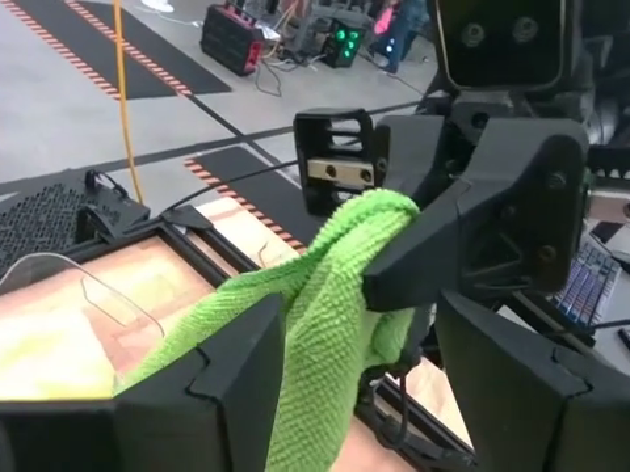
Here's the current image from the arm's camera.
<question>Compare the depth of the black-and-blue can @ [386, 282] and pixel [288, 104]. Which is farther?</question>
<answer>not found</answer>
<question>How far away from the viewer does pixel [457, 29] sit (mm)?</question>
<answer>160</answer>
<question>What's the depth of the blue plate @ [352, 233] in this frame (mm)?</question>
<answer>can't see any blue plate</answer>
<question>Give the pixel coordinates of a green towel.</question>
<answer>[364, 214]</answer>
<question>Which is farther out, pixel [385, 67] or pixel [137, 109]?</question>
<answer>pixel [385, 67]</answer>
